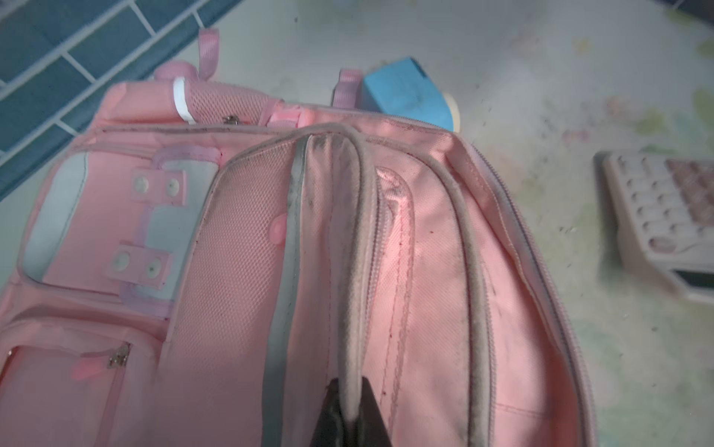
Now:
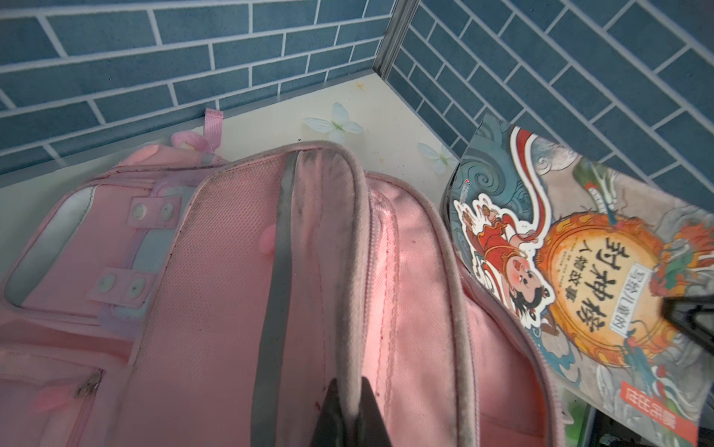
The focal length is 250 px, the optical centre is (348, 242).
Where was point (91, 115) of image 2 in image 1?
[76, 74]
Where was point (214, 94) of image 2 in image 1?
[188, 5]
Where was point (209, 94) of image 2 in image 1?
[182, 6]
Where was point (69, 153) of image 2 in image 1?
[84, 126]
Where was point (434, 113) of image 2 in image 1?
out of view
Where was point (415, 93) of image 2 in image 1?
out of view
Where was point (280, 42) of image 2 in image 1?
out of view
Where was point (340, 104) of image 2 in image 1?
out of view
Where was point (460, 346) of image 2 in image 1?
moved
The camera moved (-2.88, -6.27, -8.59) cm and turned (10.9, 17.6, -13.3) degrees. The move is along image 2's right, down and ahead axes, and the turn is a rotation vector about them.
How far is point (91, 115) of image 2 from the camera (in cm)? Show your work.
Match in image 1: (76, 74)
Lens distortion: small, but non-square pixels can throw off triangulation
Depth ≈ 31.2 cm
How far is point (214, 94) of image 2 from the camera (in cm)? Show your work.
Match in image 1: (188, 5)
Lens distortion: small, but non-square pixels can throw off triangulation
Depth ≈ 40.1 cm
